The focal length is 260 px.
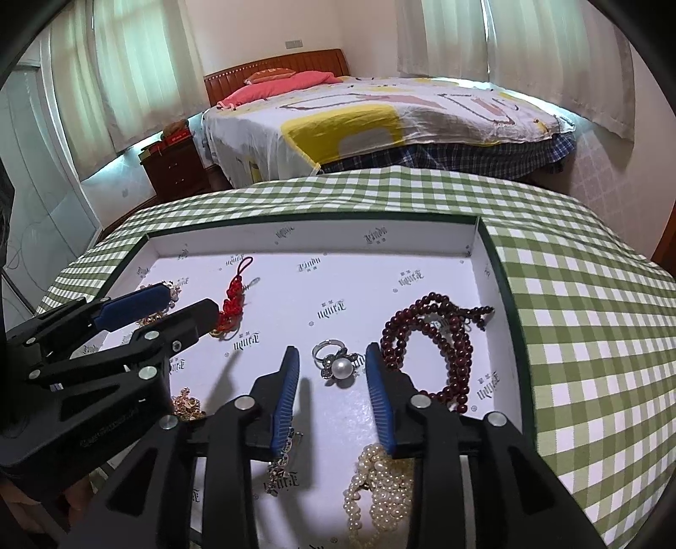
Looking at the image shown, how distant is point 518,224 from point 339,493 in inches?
11.19

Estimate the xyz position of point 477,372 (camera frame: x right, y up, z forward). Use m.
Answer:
(0.082, -0.046, 0.123)

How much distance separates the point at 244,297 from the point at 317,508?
0.15 metres

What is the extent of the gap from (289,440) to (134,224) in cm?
56.9

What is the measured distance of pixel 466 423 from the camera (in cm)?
6.6

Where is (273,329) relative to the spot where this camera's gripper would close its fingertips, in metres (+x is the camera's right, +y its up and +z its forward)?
(-0.039, 0.011, 0.038)

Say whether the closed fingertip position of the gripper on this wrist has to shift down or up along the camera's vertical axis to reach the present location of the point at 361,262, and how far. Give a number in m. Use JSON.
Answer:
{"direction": "up", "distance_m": 0.057}

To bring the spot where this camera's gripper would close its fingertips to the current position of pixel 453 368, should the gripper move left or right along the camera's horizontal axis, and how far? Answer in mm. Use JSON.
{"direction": "right", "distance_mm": 62}

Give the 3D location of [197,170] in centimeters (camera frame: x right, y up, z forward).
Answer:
(-106.7, 95.7, 171.7)

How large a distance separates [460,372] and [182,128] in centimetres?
226.5

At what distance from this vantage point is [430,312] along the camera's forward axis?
147 mm

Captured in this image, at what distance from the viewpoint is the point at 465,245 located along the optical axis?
0.575 feet

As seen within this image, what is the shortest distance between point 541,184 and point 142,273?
5.792ft

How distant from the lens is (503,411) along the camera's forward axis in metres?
0.10

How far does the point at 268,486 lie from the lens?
100mm

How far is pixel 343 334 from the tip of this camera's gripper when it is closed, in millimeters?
29

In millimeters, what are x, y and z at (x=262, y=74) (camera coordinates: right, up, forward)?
(-548, 1719, 1481)

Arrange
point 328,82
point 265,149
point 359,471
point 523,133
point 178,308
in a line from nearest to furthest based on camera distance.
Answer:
point 359,471
point 178,308
point 265,149
point 523,133
point 328,82

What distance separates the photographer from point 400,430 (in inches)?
2.62

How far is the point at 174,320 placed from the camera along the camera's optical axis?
10.7 centimetres

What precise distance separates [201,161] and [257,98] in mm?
678

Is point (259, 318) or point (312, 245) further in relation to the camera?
point (312, 245)

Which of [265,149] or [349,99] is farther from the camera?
[349,99]

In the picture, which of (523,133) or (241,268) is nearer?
(241,268)

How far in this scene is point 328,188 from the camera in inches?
12.80

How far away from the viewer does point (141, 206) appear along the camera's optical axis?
1.88m

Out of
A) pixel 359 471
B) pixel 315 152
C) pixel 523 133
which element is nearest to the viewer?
pixel 359 471
